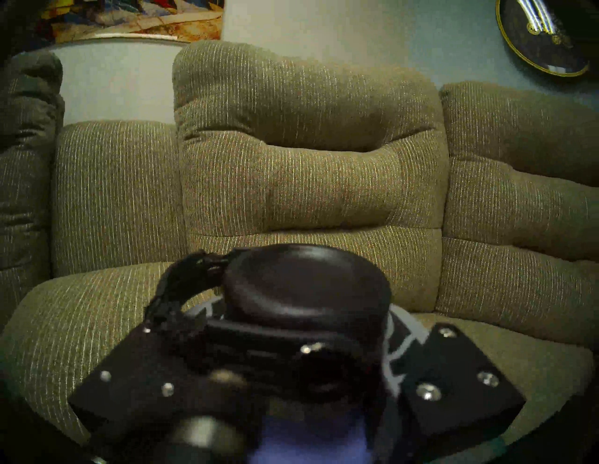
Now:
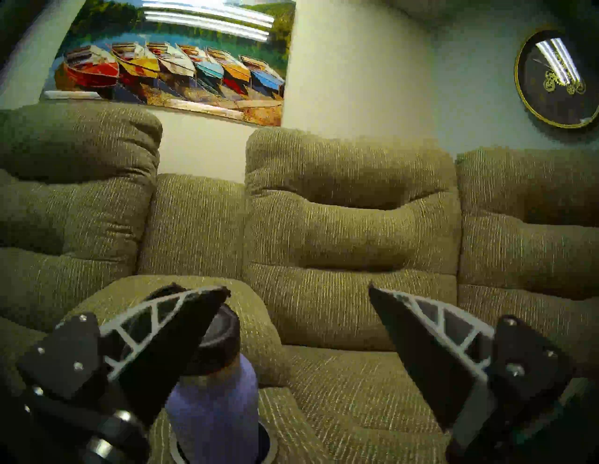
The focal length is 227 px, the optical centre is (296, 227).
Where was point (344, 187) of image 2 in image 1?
[312, 123]
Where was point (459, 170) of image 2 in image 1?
[446, 105]
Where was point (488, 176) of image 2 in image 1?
[479, 114]
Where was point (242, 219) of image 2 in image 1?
[177, 175]
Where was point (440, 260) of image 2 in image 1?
[428, 213]
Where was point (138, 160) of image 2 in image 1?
[28, 116]
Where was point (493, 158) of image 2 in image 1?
[485, 94]
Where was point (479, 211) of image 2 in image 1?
[469, 155]
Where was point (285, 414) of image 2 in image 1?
out of view
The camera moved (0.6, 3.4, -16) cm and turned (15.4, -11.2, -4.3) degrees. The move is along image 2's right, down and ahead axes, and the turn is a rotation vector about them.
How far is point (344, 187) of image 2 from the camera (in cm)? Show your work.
Same point in image 1: (312, 123)
Lens distortion: small
Without the rotation = (312, 123) rotated by (-15.4, 11.2, 4.3) degrees = (360, 191)
Parallax in x = 360 - 344 = 16 px
Pixels from centre = 360 - 296 = 64 px
Depth = (focal length * move right - pixels from centre * move ahead) / parallax = (227 * 0.6 - 64 * (-16)) / 16 = (136.2 - (-1024)) / 16 = 1160.2 / 16 = 72.5 cm
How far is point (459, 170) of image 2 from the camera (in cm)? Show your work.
Same point in image 1: (446, 105)
Lens distortion: too large to triangulate
Depth by eye ~ 71.9 cm
